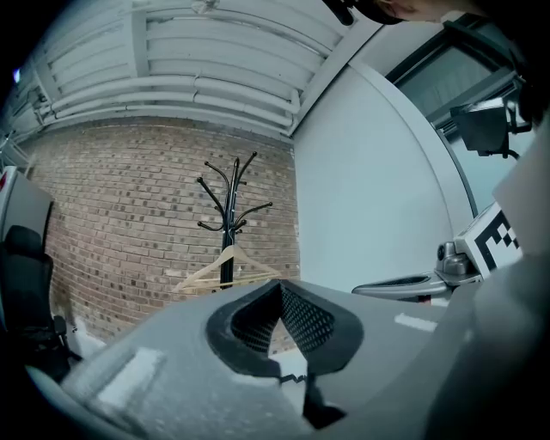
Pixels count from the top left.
Distance (point column 271, row 194, point column 189, row 169) (cm):
72.5
camera range to the rack seen at column 228, row 198 (cm):
57.5
point column 212, row 187 z-depth (cm):
95.0
camera-to-point column 312, row 133 distance (cm):
112.1
